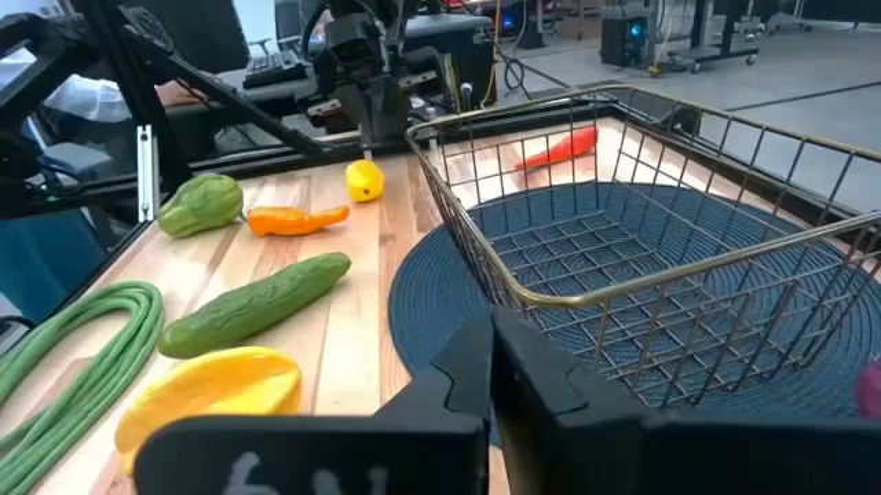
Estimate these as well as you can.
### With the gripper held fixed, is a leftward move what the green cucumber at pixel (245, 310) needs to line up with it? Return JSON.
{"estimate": false}

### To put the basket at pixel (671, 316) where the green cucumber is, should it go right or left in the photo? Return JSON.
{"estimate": "left"}

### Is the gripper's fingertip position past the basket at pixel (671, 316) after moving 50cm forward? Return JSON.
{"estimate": true}

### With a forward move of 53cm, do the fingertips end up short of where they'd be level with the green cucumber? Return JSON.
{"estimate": false}

